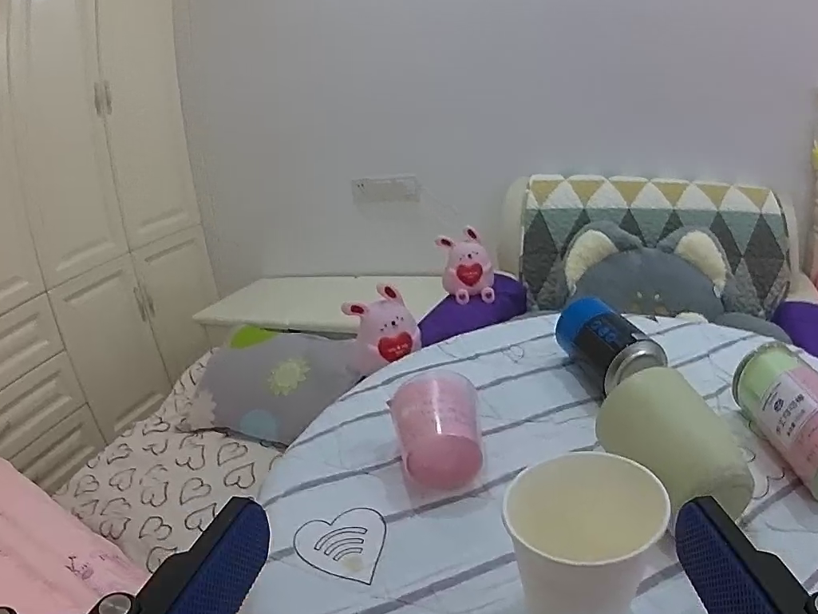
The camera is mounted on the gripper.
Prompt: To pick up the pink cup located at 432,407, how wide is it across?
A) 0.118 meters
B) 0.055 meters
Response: B)

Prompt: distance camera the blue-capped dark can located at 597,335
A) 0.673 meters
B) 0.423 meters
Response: B)

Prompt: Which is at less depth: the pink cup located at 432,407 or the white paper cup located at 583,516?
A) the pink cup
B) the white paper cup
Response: B)

